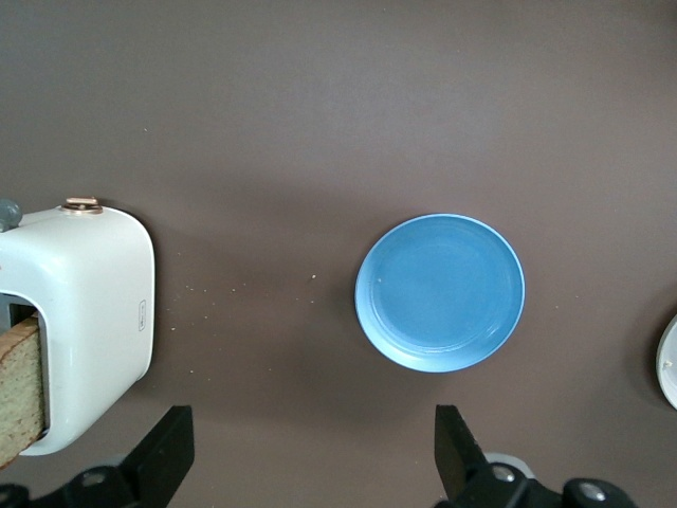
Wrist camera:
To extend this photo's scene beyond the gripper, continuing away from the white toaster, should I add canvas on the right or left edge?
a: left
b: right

b

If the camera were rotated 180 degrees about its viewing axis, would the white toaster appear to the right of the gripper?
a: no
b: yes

b

